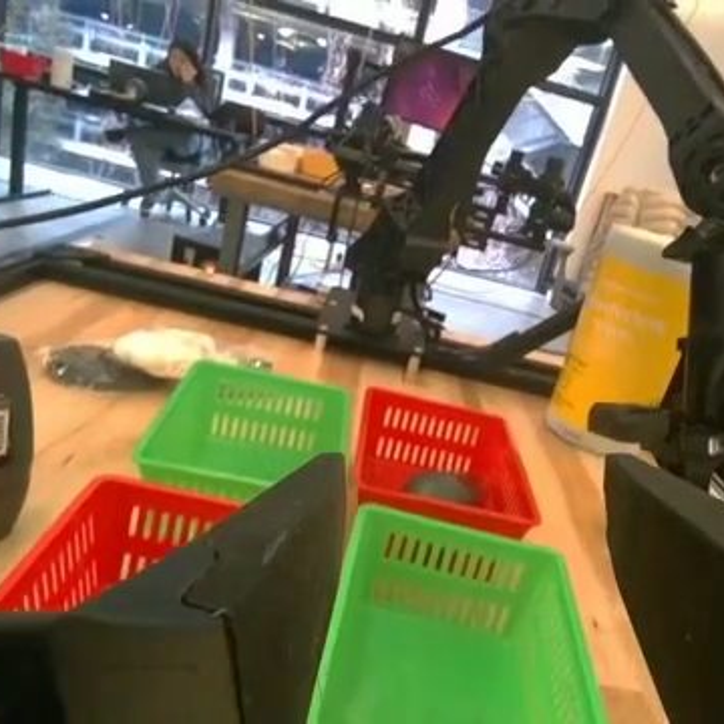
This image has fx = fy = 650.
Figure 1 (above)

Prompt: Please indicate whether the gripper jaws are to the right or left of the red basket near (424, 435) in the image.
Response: right

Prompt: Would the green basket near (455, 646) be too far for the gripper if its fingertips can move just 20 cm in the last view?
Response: yes

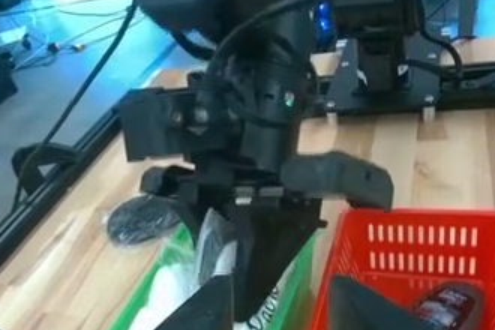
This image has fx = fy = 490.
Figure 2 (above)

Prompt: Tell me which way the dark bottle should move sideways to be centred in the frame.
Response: left

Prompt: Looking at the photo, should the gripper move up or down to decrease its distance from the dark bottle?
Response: down

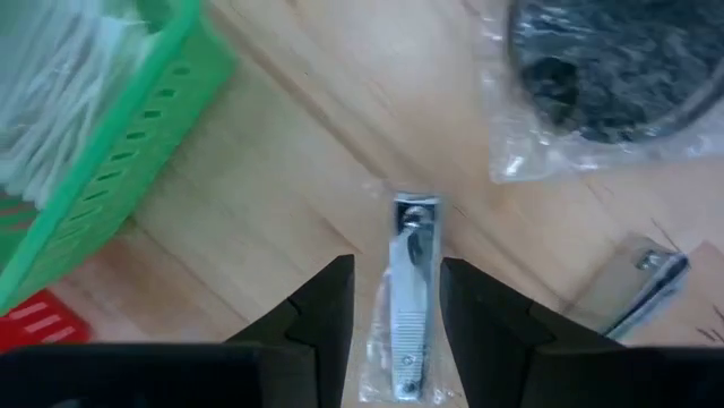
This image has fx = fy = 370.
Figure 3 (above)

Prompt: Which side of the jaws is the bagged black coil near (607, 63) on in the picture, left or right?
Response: right

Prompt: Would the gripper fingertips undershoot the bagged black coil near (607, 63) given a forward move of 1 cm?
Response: yes

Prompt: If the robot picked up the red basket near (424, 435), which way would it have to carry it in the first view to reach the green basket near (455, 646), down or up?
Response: down

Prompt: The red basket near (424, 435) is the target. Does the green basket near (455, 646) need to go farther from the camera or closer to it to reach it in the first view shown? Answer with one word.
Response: farther

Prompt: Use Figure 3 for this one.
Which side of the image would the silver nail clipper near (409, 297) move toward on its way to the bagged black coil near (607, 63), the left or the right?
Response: right

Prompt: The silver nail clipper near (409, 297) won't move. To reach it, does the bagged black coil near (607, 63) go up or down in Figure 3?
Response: down

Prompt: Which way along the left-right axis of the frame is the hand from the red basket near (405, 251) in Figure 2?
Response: left

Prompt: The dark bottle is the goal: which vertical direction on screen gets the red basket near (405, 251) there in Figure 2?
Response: down

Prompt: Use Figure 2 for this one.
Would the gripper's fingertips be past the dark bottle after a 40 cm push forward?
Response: yes

